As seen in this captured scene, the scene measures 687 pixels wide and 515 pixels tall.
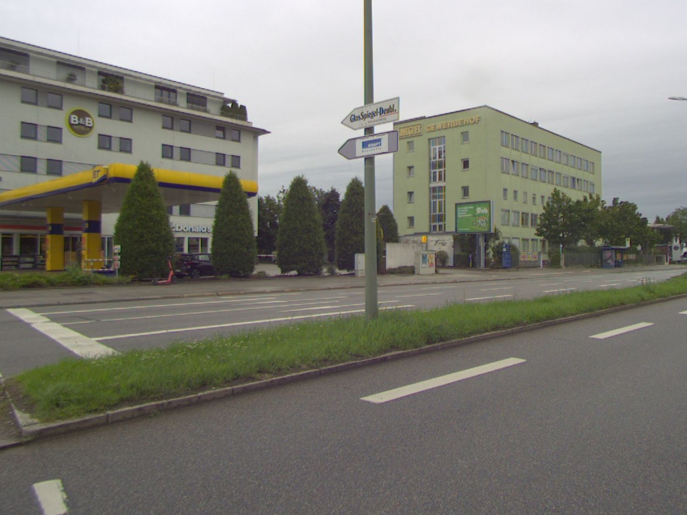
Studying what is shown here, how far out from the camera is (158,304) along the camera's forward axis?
15409mm

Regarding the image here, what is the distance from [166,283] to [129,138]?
33.4 metres

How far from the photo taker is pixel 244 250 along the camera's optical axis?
94.8 ft

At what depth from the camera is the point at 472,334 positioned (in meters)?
8.95

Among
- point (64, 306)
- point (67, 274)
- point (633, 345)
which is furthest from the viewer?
point (67, 274)

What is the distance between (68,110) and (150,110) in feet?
24.7

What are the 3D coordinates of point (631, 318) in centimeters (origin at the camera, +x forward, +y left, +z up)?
(1163, -624, -126)

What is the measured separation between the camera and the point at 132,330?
32.4ft

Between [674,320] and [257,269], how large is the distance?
878 inches

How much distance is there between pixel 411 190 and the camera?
246 feet

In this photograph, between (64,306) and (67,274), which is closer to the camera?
(64,306)

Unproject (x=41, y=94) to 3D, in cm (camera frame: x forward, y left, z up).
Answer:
(4614, 2528, 1315)

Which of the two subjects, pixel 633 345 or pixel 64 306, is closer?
pixel 633 345

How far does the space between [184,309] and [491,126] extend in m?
60.2

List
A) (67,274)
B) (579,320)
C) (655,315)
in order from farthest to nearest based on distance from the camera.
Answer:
(67,274), (655,315), (579,320)

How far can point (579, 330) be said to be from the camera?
982 centimetres

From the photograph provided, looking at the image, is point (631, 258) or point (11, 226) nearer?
point (11, 226)

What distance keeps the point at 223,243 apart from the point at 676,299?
2059cm

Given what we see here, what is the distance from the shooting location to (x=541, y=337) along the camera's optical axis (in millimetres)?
8882

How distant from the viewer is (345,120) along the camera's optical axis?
8.64 meters

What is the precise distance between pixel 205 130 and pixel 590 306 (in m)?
50.9

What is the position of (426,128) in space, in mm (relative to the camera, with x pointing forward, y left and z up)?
(71392, -11040, 16511)

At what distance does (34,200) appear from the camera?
131ft
